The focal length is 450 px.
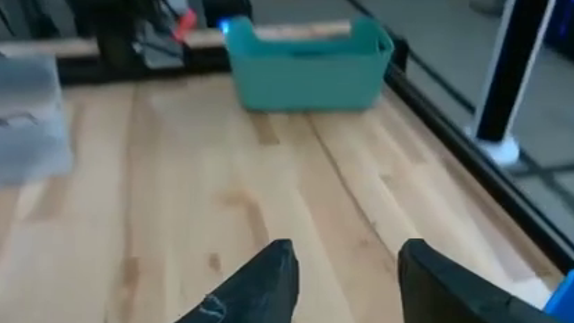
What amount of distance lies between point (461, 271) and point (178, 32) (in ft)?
2.13

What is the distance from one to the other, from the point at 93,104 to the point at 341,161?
334 mm

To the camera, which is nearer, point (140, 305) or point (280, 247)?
point (280, 247)

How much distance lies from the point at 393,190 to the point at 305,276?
5.58 inches

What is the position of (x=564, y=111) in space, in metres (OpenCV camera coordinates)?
(1.460, -0.263, 2.295)

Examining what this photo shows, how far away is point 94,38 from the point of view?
62.6cm

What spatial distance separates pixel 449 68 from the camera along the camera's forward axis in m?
2.63

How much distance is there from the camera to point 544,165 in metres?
1.89

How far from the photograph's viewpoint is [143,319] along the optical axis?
1.066 ft

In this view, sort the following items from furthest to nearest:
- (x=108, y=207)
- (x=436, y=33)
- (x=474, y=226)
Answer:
(x=436, y=33) → (x=108, y=207) → (x=474, y=226)

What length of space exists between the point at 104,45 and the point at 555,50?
3132 millimetres

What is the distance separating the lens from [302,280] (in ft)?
1.16

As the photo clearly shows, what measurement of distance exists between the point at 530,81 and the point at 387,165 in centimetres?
254.6

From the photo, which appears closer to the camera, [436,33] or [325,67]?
[325,67]

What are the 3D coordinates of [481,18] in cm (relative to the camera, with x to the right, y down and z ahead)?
(149.6, -109.5, 342.9)

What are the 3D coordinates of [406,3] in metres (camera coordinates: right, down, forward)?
(0.987, -1.294, 3.712)

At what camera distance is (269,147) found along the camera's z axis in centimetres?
51.1

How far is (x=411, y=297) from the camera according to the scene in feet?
0.30

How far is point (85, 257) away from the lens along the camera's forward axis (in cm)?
37.6

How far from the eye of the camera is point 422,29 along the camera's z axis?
3.20 metres

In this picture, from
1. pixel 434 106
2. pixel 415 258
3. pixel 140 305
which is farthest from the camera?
pixel 434 106

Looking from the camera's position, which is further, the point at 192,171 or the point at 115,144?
the point at 115,144

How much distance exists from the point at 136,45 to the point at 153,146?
199 mm
